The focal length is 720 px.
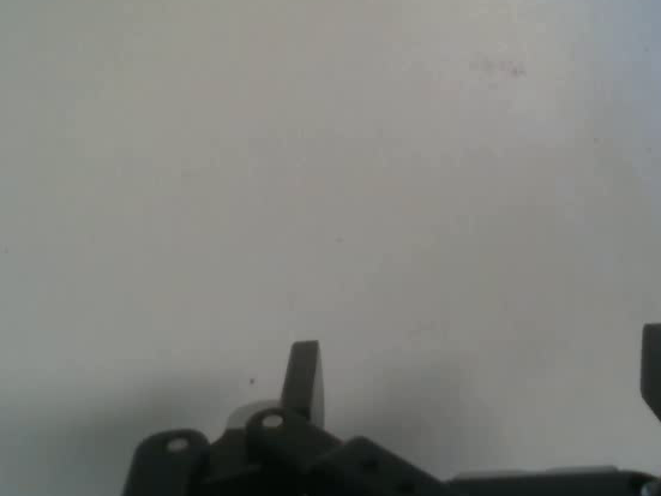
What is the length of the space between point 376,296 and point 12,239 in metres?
0.14

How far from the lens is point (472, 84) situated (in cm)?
27.9

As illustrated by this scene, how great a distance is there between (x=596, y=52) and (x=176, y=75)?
0.16 meters

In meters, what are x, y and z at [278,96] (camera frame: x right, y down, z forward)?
(-0.020, -0.058, 0.276)

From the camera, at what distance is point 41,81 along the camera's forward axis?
0.888ft

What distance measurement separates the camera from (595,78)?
282mm

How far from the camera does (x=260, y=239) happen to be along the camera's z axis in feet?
0.92

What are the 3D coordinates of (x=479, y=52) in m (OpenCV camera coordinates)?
(0.057, -0.076, 0.279)

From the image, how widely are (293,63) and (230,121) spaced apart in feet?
0.11

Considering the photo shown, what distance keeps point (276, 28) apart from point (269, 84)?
21 millimetres

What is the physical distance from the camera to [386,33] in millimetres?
276

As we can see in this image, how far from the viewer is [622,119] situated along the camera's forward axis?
0.931 ft

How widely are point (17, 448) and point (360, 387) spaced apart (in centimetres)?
13.2

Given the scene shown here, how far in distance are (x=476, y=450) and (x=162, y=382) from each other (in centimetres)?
12.6

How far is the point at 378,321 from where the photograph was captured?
28.4 cm

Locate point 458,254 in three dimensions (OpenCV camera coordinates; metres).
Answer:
(0.050, 0.002, 0.284)

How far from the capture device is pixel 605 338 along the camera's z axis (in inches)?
11.41

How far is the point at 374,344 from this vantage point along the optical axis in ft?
0.94
